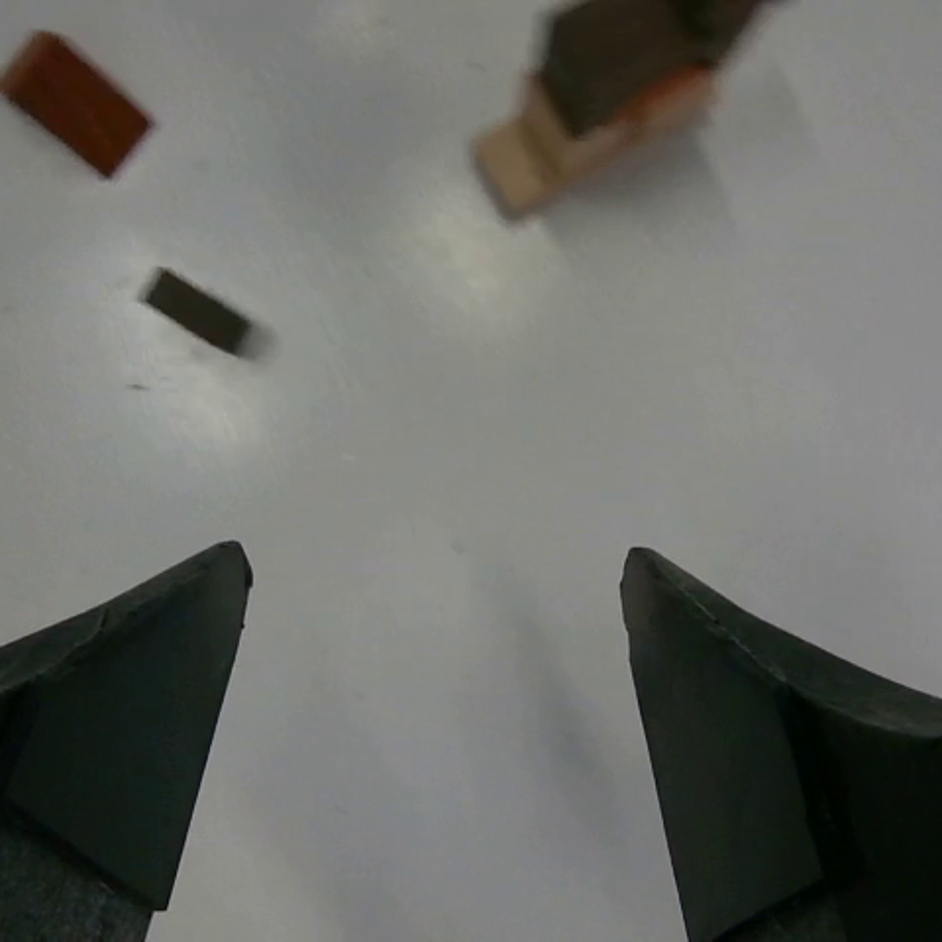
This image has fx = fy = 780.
Input: In a frame centered on the small dark brown block at column 193, row 309 with image x pointing right, is the x coordinate of the dark brown top block at column 48, row 79 negative or positive? Return JSON.
Output: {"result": "negative"}
Input: If the small dark brown block at column 193, row 309 tows the dark brown top block at column 48, row 79 behind it, which way is the pair heading in the image, right or left? Return JSON.
Output: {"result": "right"}
